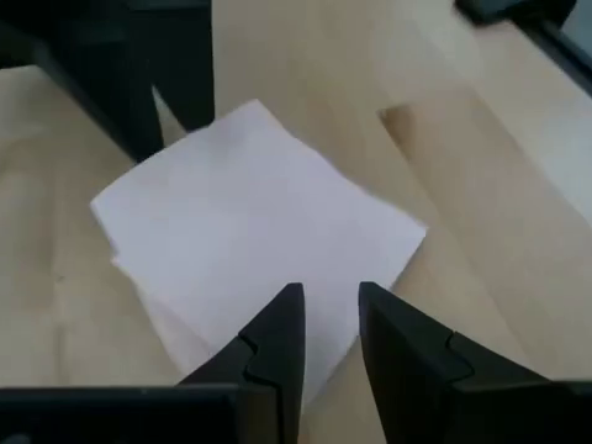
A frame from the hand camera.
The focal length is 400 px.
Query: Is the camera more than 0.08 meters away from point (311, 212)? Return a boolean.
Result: True
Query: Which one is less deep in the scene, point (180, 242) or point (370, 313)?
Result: point (370, 313)
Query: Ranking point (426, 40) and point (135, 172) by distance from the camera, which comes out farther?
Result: point (426, 40)
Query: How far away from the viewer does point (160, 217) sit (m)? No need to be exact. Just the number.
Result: 0.14
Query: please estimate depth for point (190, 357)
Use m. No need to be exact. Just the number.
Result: 0.11
